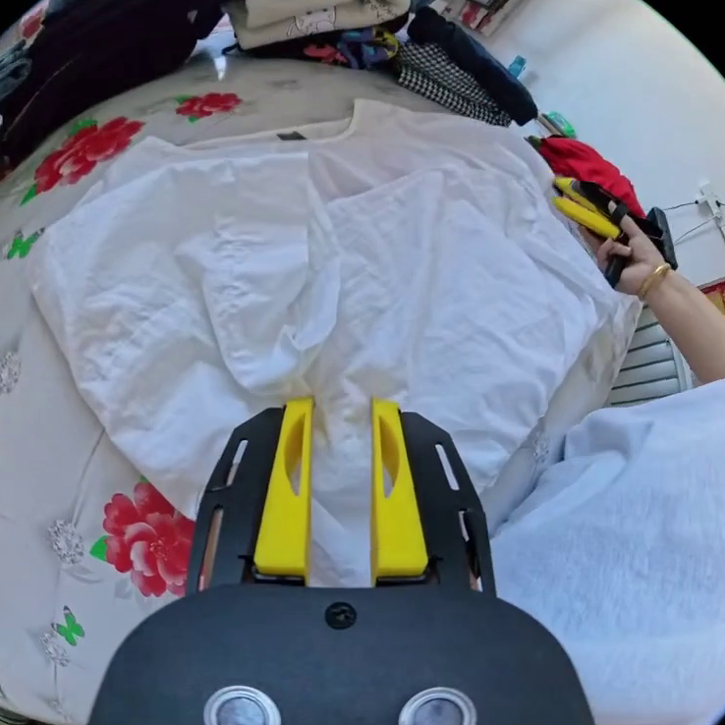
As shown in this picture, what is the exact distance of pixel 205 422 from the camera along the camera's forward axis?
0.508 feet

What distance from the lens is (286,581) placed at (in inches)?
2.08

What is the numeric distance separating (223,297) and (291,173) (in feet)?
0.366

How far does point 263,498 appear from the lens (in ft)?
0.231

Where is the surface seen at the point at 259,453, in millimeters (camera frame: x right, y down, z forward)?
(-34, 30, 85)

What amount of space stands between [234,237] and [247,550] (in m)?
0.202

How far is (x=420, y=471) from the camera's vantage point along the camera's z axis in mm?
84

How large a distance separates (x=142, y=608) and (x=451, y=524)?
0.773ft

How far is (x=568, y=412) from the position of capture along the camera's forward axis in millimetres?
313

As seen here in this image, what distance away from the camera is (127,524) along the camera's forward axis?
5.08 inches

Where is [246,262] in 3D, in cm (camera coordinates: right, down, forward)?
(-8.1, -7.3, 18.2)

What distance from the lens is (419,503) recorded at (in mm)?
73

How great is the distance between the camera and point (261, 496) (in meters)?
0.070

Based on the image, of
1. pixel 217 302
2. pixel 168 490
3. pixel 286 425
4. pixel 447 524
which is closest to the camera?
pixel 447 524

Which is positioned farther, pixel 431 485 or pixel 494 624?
pixel 431 485

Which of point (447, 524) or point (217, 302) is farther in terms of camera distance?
point (217, 302)

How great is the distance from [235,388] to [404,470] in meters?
0.135

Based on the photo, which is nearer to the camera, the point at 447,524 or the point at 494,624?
the point at 494,624

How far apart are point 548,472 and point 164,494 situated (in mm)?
363

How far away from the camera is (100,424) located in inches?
5.65

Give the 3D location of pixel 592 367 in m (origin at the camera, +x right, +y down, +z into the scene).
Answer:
(0.392, -0.005, 0.379)

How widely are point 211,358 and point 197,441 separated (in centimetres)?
5.7

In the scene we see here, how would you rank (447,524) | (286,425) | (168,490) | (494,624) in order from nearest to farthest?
(494,624) < (447,524) < (286,425) < (168,490)
